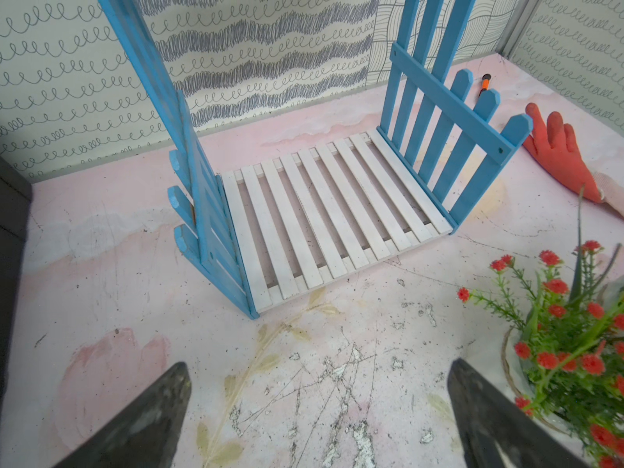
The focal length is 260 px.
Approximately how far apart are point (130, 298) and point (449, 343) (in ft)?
1.228

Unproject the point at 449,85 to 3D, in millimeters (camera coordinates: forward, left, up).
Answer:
(541, -292, 294)

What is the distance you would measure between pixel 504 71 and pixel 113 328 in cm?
83.2

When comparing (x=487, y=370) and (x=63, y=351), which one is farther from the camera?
(x=63, y=351)

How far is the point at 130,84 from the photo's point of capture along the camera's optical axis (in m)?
0.402

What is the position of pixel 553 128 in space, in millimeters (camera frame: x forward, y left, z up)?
(413, -397, 162)

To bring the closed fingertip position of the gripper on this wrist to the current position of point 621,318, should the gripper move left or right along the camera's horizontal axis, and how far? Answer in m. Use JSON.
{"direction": "right", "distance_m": 0.178}

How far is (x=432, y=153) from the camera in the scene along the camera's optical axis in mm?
341

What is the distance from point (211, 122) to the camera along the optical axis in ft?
1.617

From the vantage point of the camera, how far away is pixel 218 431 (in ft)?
0.841

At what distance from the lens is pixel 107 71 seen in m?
0.379

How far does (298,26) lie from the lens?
42.9 centimetres

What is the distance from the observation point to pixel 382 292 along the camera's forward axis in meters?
0.320

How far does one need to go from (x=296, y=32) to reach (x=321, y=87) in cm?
11.3

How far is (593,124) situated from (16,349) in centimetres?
92.0

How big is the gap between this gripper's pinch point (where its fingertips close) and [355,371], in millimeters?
206

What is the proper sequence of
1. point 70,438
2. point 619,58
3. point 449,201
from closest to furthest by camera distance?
1. point 70,438
2. point 449,201
3. point 619,58

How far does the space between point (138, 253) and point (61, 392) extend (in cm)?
15.1

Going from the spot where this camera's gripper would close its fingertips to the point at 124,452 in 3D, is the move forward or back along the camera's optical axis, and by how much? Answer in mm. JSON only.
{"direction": "back", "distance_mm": 30}

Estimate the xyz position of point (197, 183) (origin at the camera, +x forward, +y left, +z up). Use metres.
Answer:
(0.223, 0.096, 0.040)

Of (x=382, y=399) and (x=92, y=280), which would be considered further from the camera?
(x=92, y=280)

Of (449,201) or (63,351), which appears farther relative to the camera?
(449,201)

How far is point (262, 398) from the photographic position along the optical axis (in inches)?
10.58

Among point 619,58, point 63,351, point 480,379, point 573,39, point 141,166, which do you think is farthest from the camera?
point 573,39

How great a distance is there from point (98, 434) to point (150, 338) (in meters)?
0.274

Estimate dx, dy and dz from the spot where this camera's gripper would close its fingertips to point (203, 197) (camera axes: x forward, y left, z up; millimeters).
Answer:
(134, 97, 78)

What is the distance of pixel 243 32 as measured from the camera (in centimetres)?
40.6
